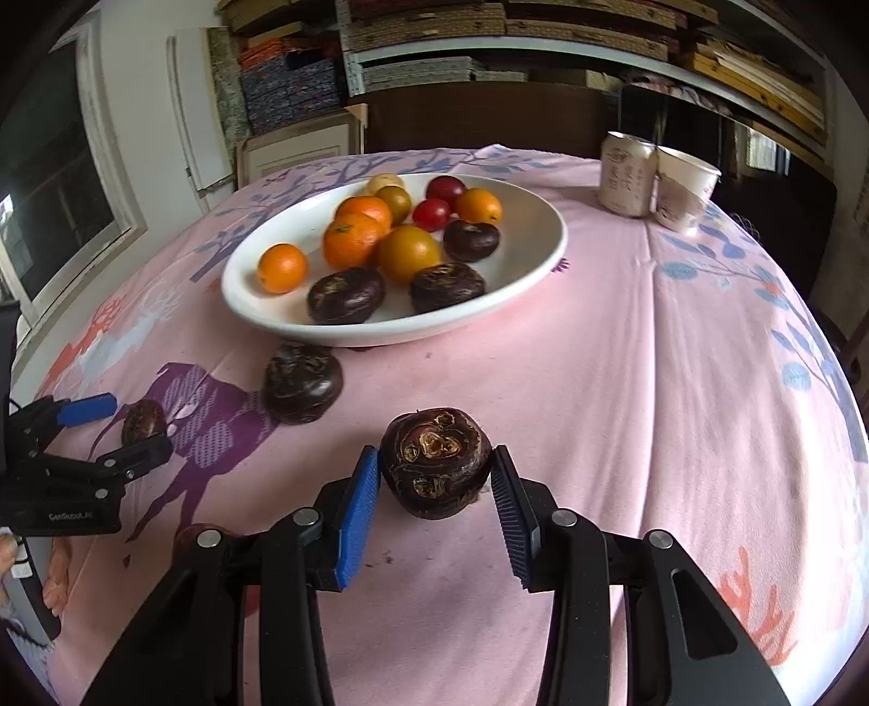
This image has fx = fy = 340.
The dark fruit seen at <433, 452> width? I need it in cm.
Somewhere near 3.9 centimetres.

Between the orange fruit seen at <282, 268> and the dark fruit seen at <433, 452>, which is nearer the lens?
The dark fruit is nearer.

